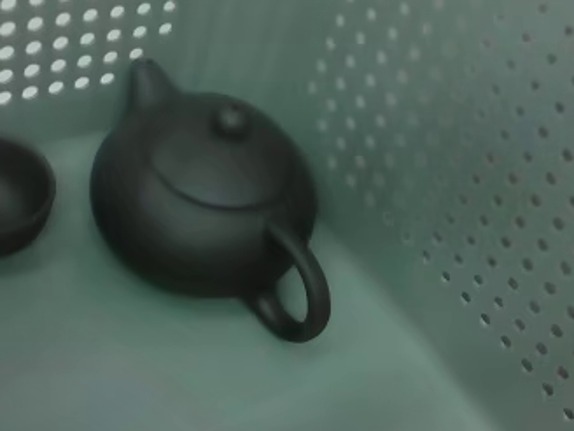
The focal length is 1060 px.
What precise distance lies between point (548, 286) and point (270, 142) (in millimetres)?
112

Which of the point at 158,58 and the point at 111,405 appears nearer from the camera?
the point at 111,405

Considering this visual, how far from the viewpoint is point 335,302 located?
396mm

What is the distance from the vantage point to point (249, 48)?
40.5cm

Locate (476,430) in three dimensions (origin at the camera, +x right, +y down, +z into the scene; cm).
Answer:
(6.6, 7.5, 37.6)

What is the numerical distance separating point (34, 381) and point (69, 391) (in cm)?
1.2

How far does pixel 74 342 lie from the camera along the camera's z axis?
1.161 ft

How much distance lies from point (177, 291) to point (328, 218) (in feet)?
0.251

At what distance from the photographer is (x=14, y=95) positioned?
36.8 cm

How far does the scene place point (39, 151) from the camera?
0.388 meters

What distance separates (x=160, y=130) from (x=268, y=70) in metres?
0.055

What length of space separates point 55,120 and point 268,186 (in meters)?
0.083

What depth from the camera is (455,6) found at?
336mm

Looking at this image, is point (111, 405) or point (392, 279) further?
point (392, 279)

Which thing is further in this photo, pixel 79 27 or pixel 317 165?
pixel 317 165

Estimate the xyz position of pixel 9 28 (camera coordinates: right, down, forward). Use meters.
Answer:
(-0.091, -0.061, 0.346)

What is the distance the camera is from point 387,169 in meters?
0.383

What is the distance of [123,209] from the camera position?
0.366 metres

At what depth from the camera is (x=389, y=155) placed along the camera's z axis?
38.1cm

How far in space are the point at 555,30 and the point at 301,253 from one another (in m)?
0.108

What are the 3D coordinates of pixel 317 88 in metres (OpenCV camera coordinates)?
(0.011, -0.047, 0.399)
